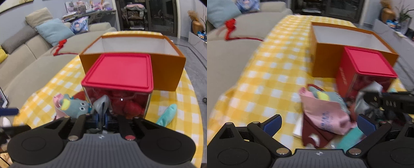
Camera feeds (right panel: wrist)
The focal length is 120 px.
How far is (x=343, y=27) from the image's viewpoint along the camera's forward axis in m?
0.466

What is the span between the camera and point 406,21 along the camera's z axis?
146.0cm

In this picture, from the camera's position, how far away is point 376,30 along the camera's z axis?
2.212m

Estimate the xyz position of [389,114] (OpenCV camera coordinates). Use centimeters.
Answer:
(17.7, 6.9, 23.0)

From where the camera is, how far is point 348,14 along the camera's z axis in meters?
2.511

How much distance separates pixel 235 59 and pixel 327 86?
379 mm

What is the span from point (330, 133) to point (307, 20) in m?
0.866

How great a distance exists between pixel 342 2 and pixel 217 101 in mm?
2955

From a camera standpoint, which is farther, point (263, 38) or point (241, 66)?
point (263, 38)

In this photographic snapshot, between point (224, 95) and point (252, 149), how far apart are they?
0.320 meters

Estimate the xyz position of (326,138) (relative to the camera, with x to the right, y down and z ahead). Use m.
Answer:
(0.029, 0.105, 0.216)

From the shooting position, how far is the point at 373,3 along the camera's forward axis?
6.792 ft

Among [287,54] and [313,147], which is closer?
[313,147]

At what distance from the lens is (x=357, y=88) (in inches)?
10.19

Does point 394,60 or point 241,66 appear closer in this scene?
point 394,60

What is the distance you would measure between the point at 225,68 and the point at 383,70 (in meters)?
0.504

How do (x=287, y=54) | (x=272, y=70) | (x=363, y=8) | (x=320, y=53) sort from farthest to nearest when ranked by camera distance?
(x=363, y=8), (x=287, y=54), (x=272, y=70), (x=320, y=53)

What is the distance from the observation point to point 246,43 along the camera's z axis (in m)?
0.546

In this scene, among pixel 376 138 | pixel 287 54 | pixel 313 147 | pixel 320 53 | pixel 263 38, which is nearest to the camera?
pixel 376 138

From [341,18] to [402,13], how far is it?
141.0 centimetres

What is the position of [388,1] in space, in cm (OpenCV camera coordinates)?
(157.1, -173.1, 172.3)

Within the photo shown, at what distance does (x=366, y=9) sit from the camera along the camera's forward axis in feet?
7.310

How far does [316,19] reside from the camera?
0.883m
